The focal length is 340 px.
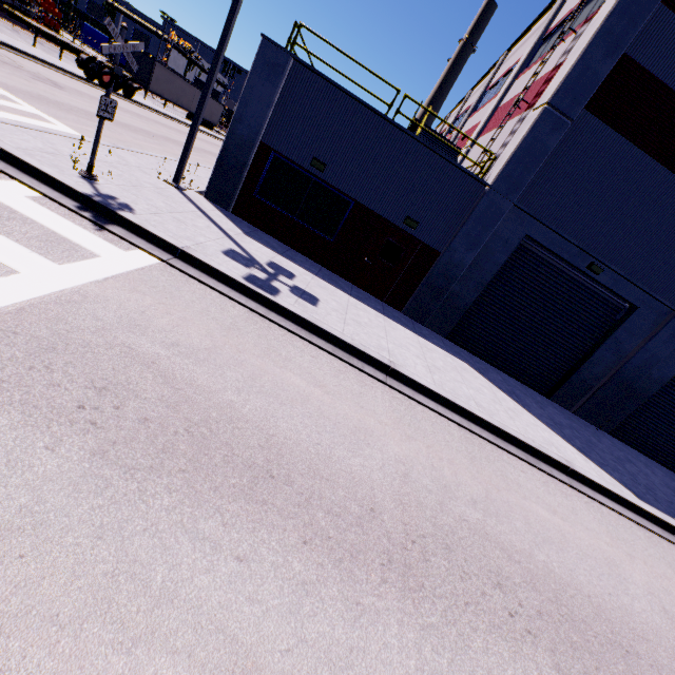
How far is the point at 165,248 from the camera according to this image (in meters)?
6.79

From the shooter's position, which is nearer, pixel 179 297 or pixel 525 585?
pixel 525 585

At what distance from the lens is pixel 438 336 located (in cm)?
1227

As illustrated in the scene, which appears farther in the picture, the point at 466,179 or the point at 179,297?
the point at 466,179

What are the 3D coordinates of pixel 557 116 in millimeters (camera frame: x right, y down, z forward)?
(6399, -6429, 9820)

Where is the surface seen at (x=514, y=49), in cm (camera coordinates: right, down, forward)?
(1098, -1794, 2098)

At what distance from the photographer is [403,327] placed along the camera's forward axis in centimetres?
1079

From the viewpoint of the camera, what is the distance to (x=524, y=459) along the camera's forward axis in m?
7.51

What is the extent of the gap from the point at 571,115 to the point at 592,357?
819 cm

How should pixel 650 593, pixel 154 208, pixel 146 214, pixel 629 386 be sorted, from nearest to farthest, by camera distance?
pixel 650 593 < pixel 146 214 < pixel 154 208 < pixel 629 386

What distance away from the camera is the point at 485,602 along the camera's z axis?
3.72 meters

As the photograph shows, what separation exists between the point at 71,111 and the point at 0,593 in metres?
17.3

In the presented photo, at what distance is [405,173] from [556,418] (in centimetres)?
950

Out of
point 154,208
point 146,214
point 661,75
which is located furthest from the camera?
point 661,75

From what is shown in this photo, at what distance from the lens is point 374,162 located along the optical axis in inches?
426

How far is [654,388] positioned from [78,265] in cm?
1804

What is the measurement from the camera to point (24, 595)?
1998mm

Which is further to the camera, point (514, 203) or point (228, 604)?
point (514, 203)

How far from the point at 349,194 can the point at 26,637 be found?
11550 millimetres

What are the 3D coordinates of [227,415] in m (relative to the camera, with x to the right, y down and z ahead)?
(-1.32, 0.93, 4.05)

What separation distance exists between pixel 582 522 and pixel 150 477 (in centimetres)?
770

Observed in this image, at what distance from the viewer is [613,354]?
12.5m

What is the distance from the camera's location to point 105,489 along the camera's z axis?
2691mm
